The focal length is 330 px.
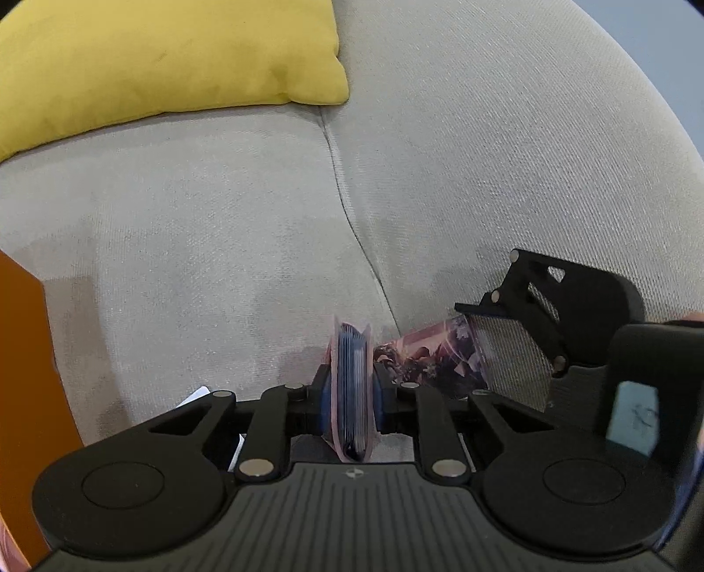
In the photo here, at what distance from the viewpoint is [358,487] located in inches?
2.26

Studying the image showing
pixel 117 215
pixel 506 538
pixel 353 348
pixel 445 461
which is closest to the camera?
pixel 506 538

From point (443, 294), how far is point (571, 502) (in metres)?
0.221

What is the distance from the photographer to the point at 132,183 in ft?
0.649

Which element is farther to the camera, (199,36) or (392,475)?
(199,36)

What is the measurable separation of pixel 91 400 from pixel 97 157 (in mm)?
190

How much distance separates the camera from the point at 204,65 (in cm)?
21.5

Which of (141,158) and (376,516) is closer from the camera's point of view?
(376,516)

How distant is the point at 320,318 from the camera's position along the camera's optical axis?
23.9cm

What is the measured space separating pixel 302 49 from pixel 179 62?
0.120 meters

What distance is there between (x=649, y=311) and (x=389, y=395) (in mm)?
176

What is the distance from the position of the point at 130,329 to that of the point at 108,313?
0.067 ft

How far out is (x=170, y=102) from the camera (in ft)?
0.715

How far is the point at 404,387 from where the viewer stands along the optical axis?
10.8 cm

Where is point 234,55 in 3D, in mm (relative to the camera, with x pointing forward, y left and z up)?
(226, 118, 225)

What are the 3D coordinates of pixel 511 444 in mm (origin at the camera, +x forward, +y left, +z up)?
(67, -34, -33)

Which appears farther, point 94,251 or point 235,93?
point 235,93

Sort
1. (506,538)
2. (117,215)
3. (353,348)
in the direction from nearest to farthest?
(506,538)
(353,348)
(117,215)

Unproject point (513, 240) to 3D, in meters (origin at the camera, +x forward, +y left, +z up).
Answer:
(0.217, -0.106, 0.044)

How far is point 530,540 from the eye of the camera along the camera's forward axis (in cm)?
4.0

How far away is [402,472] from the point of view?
0.203 ft

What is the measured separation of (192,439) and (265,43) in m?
0.328

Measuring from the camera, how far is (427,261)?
0.869 feet
